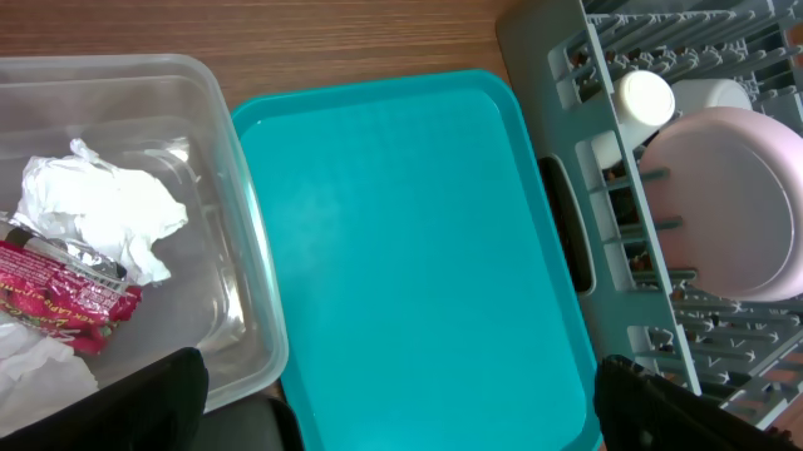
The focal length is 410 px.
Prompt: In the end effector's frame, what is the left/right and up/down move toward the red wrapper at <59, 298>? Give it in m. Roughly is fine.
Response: left: 0.19 / down: 0.06

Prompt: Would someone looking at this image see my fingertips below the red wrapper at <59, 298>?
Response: yes

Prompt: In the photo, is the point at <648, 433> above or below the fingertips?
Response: below

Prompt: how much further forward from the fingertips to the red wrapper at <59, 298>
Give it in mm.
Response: 116

